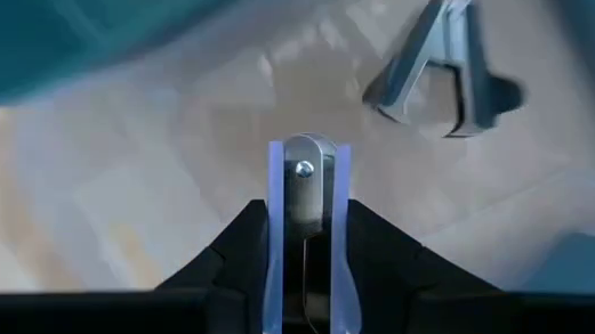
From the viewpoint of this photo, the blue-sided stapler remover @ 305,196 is 10 centimeters away.
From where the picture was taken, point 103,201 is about 18 centimeters away.
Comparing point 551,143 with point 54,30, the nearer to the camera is point 54,30.
